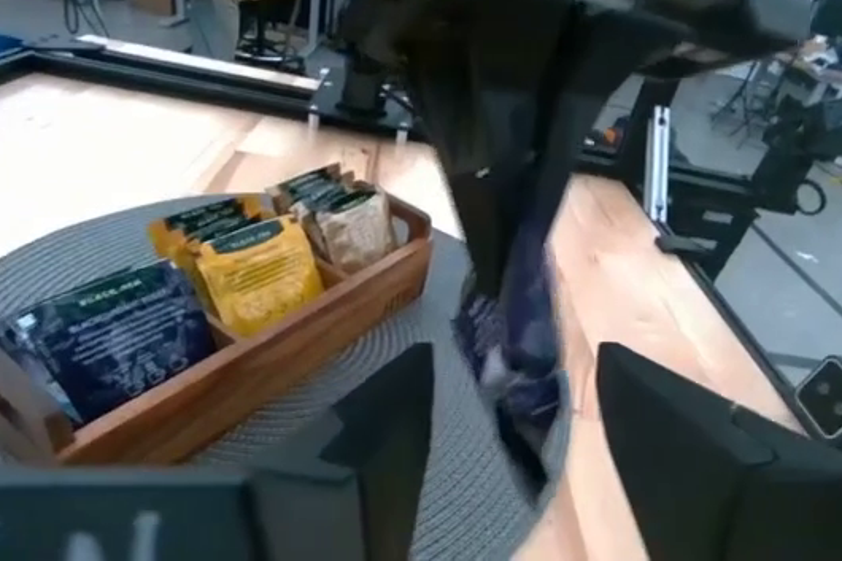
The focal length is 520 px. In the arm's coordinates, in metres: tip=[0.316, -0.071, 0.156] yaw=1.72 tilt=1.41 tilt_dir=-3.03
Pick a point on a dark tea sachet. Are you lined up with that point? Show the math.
Dark tea sachet: pixel (119, 332)
Where the gripper would land if lowered vertically: (518, 369)
Error right in the image ~ -0.144 m
Error up in the image ~ 0.092 m
Image right, in the arm's axes = (cos(yaw), sin(yaw)) = (cos(1.72), sin(1.72)) = (-0.149, 0.989)
Image up, in the arm's axes = (-sin(yaw), cos(yaw)) = (-0.989, -0.149)
Move = error right * image right + error up * image up = -0.144 * (-0.149, 0.989) + 0.092 * (-0.989, -0.149) = (-0.070, -0.156) m
Target = tip + move = (0.316, -0.071) + (-0.070, -0.156) = (0.246, -0.227) m
Length of the move = sqrt((-0.070)**2 + (-0.156)**2) = 0.171 m
Lined up (within 0.02 m)? 0.171 >= 0.02, so no
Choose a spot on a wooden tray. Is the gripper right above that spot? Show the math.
Wooden tray: pixel (154, 433)
Where the gripper would land if lowered vertically: (518, 369)
Error right in the image ~ -0.119 m
Error up in the image ~ 0.068 m (as if seen from straight overhead; perspective puts the point's pixel below the landing spot)
Image right, in the arm's axes = (cos(yaw), sin(yaw)) = (cos(1.72), sin(1.72)) = (-0.149, 0.989)
Image up, in the arm's axes = (-sin(yaw), cos(yaw)) = (-0.989, -0.149)
Move = error right * image right + error up * image up = -0.119 * (-0.149, 0.989) + 0.068 * (-0.989, -0.149) = (-0.050, -0.128) m
Target = tip + move = (0.316, -0.071) + (-0.050, -0.128) = (0.266, -0.199) m
Length of the move = sqrt((-0.050)**2 + (-0.128)**2) = 0.137 m
Lined up (within 0.02 m)? 0.137 >= 0.02, so no
